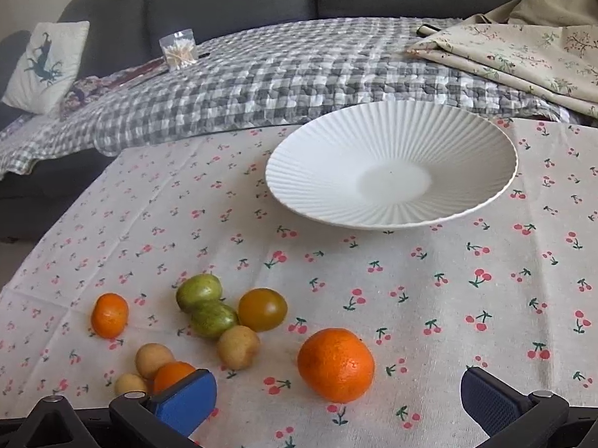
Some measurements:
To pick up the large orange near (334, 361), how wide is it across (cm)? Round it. The true width of the large orange near (334, 361) is 4 centimeters.
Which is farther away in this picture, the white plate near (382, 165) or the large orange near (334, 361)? Ranking the white plate near (382, 165) and the large orange near (334, 361) by depth, the farther comes out as the white plate.
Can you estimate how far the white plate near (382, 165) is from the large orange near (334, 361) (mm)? The white plate near (382, 165) lies at a distance from the large orange near (334, 361) of about 228 millimeters.
